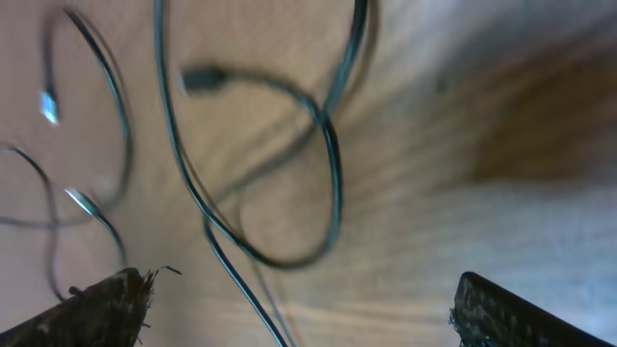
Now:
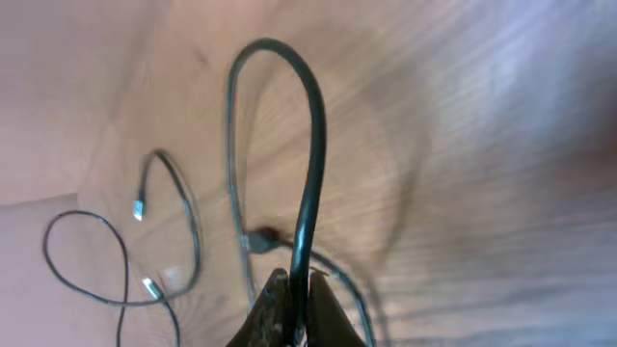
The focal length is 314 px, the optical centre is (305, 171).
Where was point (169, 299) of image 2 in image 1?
[105, 212]
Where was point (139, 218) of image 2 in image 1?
[52, 120]
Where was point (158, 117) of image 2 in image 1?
out of view
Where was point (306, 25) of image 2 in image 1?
out of view
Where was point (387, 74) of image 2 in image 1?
out of view
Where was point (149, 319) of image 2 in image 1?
[87, 249]
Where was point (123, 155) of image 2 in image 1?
[18, 42]
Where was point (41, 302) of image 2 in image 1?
out of view
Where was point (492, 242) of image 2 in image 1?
out of view
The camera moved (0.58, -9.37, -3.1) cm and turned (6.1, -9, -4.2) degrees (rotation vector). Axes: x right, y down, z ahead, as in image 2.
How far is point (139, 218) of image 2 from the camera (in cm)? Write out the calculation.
In image 1: (52, 120)
Lens distortion: small
Without the rotation = (52, 120) rotated by (-6.1, 9, 4.2) degrees = (130, 143)
Disparity in y = 143 − 218 = -75 px
Pixels from centre = 143 − 171 = -28 px
Depth = (focal length × move down − pixels from centre × move ahead) ÷ disparity = (314 × (-9.37) − (-28) × (-3.1)) ÷ (-75) = (-2942.18 − 86.8) ÷ (-75) = -3028.98 ÷ (-75) = 40.4 cm
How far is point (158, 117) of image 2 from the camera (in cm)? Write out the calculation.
In image 1: out of view, so can't triangulate
Depth ≈ 30.4 cm
